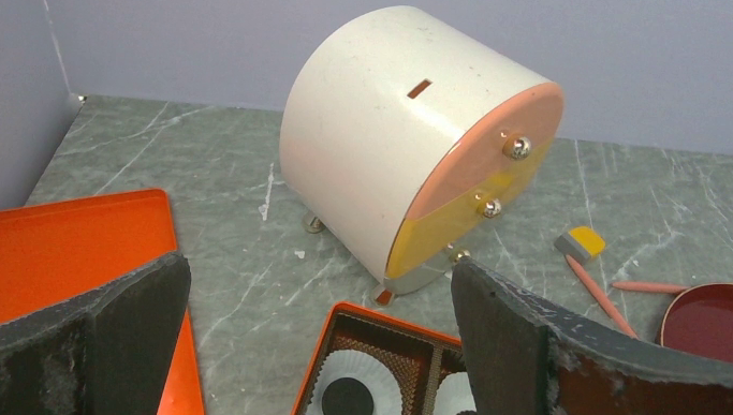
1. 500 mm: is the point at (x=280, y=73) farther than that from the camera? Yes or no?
yes
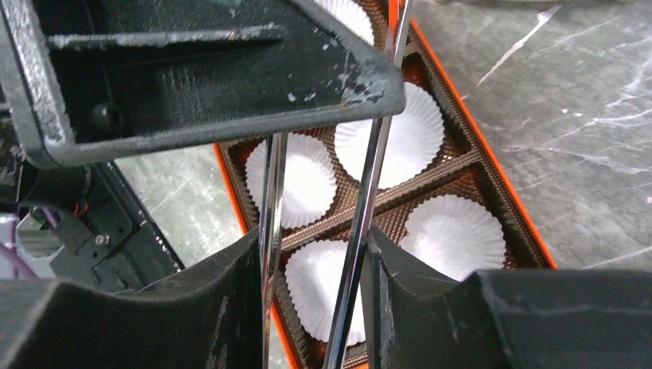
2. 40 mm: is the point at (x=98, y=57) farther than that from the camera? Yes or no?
yes
